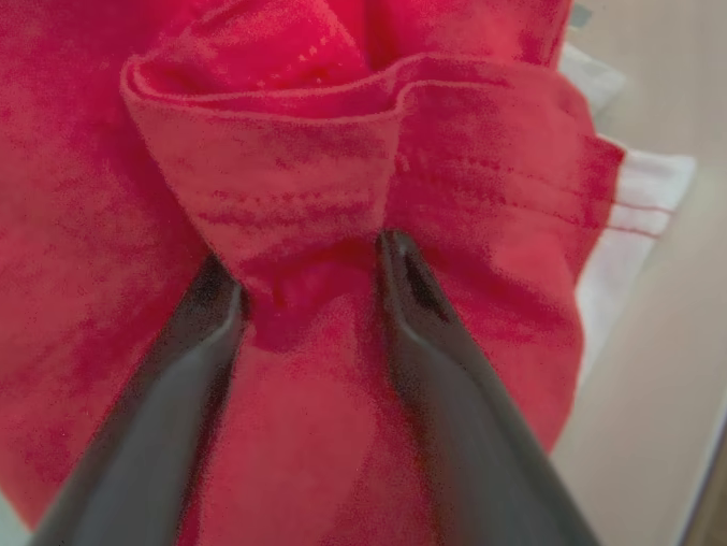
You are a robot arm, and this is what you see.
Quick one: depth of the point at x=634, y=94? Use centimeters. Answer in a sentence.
I'd say 11.8cm.
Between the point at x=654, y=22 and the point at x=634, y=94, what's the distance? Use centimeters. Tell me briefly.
Approximately 1.5cm.
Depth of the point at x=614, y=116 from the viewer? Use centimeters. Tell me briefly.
Roughly 12.1cm.
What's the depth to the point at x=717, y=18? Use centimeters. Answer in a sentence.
It's 10.5cm away.
